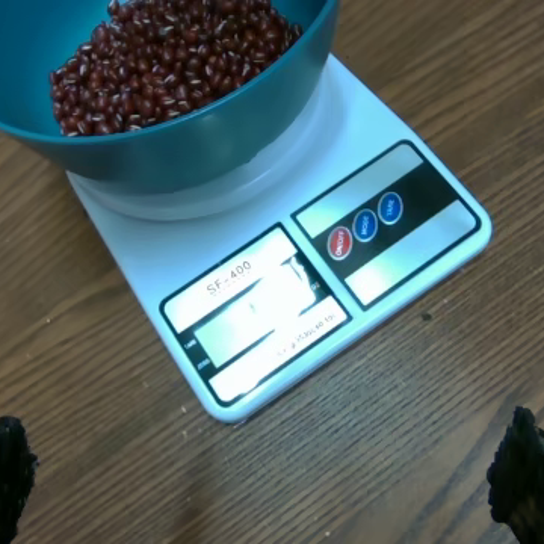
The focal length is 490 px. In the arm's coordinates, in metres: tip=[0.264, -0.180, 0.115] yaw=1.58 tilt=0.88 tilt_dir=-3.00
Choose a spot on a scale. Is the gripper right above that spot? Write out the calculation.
Scale: at (275, 257)
Going straight down, the gripper lands at: (313, 470)
Offset right in the image ≈ -0.013 m
Offset up in the image ≈ 0.089 m
Image right, in the arm's axes = (cos(yaw), sin(yaw)) = (cos(1.58), sin(1.58)) = (-0.009, 1.000)
Image up, in the arm's axes = (-sin(yaw), cos(yaw)) = (-1.000, -0.009)
Move = offset right × image right + offset up × image up = -0.013 × (-0.009, 1.000) + 0.089 × (-1.000, -0.009) = (-0.089, -0.014) m
Target = tip + move = (0.264, -0.180) + (-0.089, -0.014) = (0.175, -0.194) m
Length of the move = √((-0.089)² + (-0.014)²) = 0.090 m
Lined up (within 0.02 m)? 0.090 ≥ 0.02, so no
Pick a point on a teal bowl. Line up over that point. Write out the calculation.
Teal bowl: at (3, 40)
Going straight down, the gripper lands at: (313, 470)
Offset right in the image ≈ -0.132 m
Offset up in the image ≈ 0.179 m
Image right, in the arm's axes = (cos(yaw), sin(yaw)) = (cos(1.58), sin(1.58)) = (-0.009, 1.000)
Image up, in the arm's axes = (-sin(yaw), cos(yaw)) = (-1.000, -0.009)
Move = offset right × image right + offset up × image up = -0.132 × (-0.009, 1.000) + 0.179 × (-1.000, -0.009) = (-0.178, -0.134) m
Target = tip + move = (0.264, -0.180) + (-0.178, -0.134) = (0.086, -0.314) m
Length of the move = √((-0.178)² + (-0.134)²) = 0.223 m
Lined up to begin with (within 0.02 m)? 0.223 ≥ 0.02, so no
